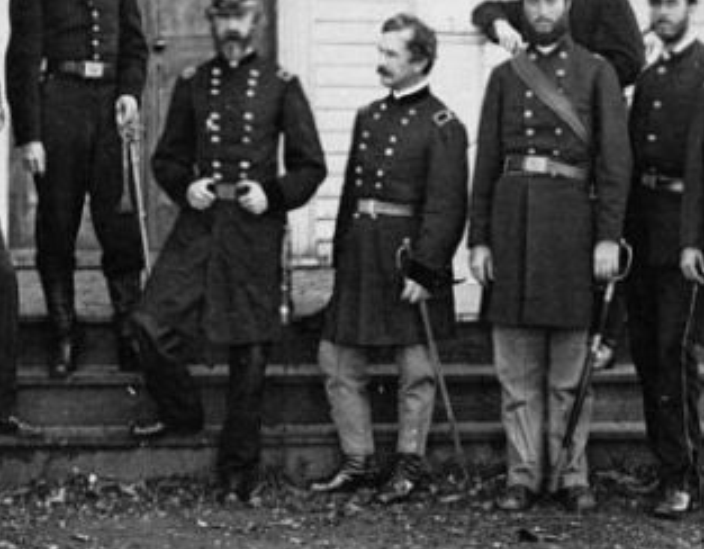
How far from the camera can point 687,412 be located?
6.75 m

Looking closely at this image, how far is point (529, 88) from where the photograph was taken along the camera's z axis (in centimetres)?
665

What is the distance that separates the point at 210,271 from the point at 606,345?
5.20 ft

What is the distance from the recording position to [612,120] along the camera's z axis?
6.61 m

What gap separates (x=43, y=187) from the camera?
7.08 metres

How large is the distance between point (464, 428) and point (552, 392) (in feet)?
1.87

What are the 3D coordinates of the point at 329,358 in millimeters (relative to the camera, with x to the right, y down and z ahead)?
(-87, 319, 6871)

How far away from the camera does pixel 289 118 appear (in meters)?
6.84

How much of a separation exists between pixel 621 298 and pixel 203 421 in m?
1.69

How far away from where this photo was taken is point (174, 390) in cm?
691

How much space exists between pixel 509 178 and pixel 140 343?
152 centimetres

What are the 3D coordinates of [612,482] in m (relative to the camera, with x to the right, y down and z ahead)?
(1.01, 0.80, 7.15)

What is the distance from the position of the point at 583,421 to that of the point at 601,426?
0.57 metres

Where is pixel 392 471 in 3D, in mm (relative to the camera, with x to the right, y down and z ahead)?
(149, 736, 6846)

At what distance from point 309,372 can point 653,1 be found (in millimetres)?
1979

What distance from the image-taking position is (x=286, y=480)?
7.00m

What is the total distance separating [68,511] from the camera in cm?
649

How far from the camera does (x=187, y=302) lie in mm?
6697
